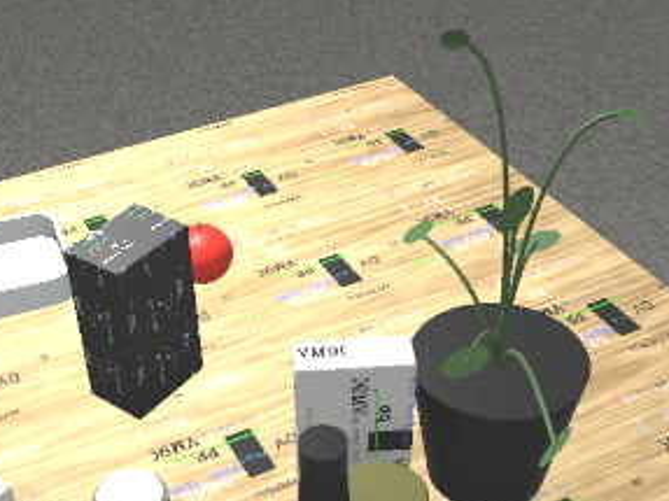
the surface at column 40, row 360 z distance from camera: 1054 mm
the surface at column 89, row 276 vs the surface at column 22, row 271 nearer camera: the surface at column 89, row 276
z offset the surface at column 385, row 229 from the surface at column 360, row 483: 448 mm
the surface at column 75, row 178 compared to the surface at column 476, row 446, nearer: the surface at column 476, row 446
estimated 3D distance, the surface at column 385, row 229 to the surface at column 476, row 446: 434 mm
